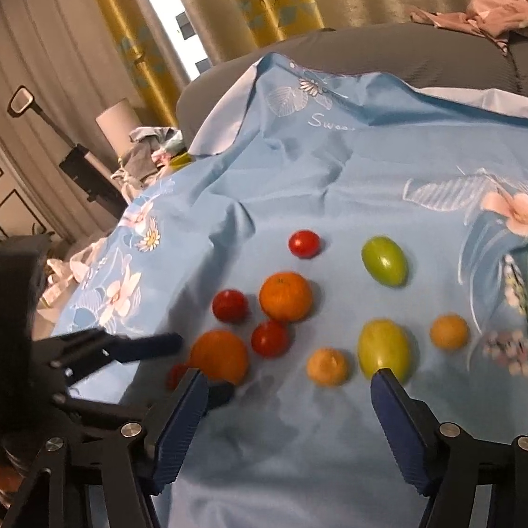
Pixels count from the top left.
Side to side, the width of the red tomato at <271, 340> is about 3 cm.
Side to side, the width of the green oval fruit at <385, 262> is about 3 cm.
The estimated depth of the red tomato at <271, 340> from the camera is 21 cm.
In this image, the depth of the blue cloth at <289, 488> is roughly 14 cm.
